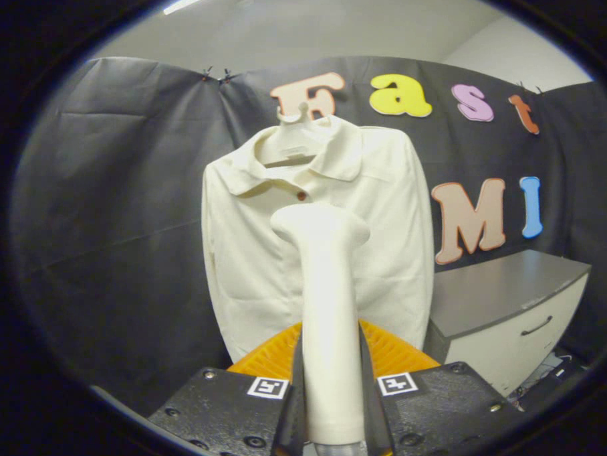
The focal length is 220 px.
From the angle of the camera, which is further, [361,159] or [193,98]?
[193,98]

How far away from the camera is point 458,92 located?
1.784 feet

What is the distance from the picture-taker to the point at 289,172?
33.4cm

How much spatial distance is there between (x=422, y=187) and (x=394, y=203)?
0.236 ft

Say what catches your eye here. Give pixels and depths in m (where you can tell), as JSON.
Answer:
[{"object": "black cloth wall", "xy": [123, 217]}, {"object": "cream collared shirt", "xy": [236, 251], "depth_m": 0.358}, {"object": "white plastic garment steamer", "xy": [327, 305]}, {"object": "grey-topped white cabinet", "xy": [504, 298], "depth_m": 0.285}, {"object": "pale plastic hanger", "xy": [297, 134]}]

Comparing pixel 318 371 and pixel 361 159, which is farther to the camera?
pixel 361 159

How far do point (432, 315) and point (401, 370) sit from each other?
13.29 inches

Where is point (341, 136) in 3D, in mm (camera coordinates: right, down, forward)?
(57, -170, 321)

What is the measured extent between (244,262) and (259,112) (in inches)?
24.64

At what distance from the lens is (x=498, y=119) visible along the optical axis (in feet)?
1.70

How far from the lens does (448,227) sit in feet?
1.98

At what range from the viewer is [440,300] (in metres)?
0.37

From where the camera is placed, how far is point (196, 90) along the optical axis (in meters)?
0.58

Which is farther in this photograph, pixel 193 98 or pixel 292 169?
pixel 193 98

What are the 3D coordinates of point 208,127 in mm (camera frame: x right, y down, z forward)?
(-331, -382, 617)

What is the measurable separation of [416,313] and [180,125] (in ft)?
2.66

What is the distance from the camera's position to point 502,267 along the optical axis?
416 mm

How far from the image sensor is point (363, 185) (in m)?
0.31
